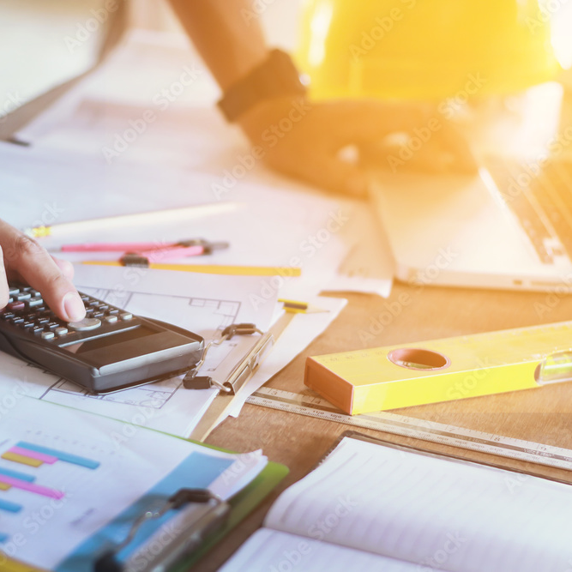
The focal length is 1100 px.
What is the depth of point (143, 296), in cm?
69.7
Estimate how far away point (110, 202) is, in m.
0.878
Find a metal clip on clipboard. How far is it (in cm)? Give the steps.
Location: (237, 369)
Opposite edges: (188, 388), (269, 331)
Apparent span = √((269 - 188)² + (388 - 331)²) = 99 px
True span ≈ 5.5 cm
Depth = focal length × true span / apparent span = 1100 × 5.5 / 99 = 61.1 cm
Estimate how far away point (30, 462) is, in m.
0.508
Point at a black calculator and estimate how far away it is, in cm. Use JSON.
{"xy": [90, 342], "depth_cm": 60.0}
